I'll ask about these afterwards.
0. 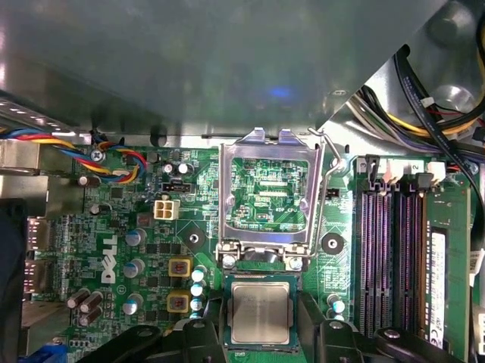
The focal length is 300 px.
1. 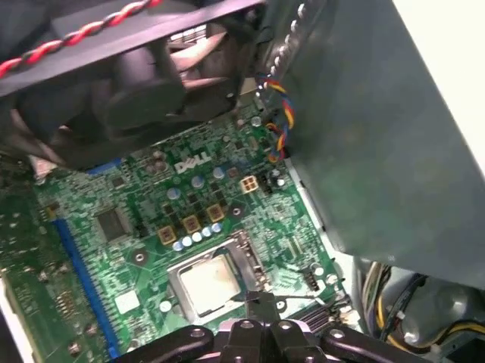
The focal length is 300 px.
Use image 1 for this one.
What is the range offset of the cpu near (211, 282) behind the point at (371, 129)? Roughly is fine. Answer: about 8 cm
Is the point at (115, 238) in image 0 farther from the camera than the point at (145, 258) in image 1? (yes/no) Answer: no
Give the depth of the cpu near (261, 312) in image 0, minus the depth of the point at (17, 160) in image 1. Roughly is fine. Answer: -3 cm
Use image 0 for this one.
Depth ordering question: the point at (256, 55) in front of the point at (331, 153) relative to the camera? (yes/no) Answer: yes
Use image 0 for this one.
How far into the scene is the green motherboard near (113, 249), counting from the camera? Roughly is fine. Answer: about 16 cm
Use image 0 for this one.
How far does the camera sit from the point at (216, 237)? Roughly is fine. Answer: about 16 cm
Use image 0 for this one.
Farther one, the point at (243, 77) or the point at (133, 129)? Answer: the point at (133, 129)
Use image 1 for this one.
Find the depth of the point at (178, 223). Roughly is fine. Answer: about 21 cm
